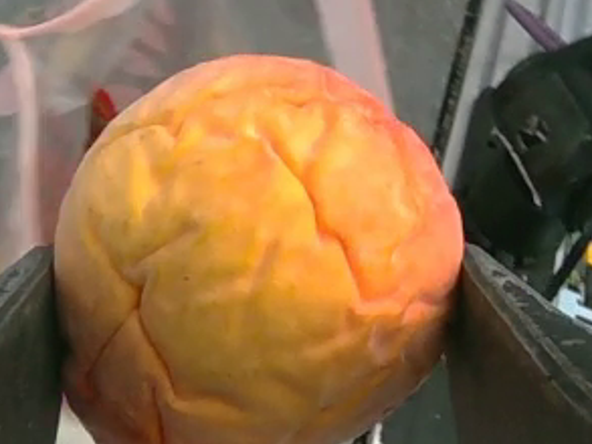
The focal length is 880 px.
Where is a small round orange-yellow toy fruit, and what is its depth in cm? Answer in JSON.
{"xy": [257, 249], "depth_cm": 11.3}
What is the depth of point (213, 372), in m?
0.113
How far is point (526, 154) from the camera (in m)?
0.437
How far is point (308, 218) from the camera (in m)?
0.115
